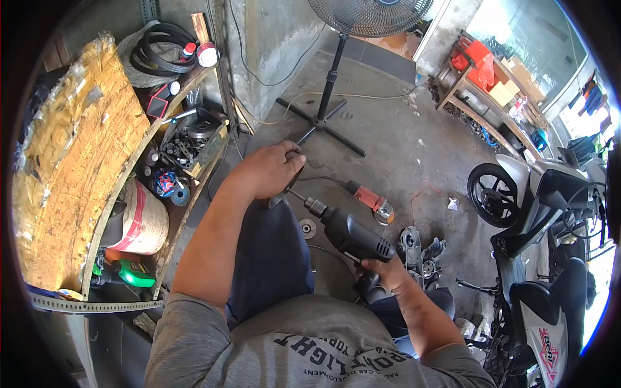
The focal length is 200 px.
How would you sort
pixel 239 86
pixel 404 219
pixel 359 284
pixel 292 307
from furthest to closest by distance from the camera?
pixel 404 219 → pixel 239 86 → pixel 359 284 → pixel 292 307

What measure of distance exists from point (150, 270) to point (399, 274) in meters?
0.90

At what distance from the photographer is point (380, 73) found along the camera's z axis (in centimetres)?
144.7

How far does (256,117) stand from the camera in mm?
918

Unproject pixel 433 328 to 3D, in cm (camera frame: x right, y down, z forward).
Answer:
(23.9, 27.6, 28.9)

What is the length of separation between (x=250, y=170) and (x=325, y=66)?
1.47 meters

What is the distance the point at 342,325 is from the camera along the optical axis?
0.896 feet

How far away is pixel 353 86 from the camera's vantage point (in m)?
1.29

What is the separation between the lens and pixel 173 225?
66.1cm

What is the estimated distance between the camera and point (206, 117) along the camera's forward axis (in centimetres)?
76.2

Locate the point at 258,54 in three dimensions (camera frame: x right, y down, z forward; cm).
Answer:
(-24.6, -57.8, 64.6)

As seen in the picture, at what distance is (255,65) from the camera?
2.225ft

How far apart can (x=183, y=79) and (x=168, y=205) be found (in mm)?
526

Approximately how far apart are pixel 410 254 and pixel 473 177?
0.67m

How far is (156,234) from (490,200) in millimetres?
1679

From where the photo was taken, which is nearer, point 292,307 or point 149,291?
point 292,307

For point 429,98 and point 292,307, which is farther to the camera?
point 429,98

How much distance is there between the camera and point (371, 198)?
88.5cm

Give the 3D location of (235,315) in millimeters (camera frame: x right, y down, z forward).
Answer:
(-173, 252, 336)

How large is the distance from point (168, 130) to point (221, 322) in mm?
705

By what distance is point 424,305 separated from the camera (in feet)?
1.08

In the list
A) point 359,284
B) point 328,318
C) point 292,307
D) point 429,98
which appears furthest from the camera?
point 429,98

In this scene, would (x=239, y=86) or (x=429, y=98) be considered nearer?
(x=239, y=86)
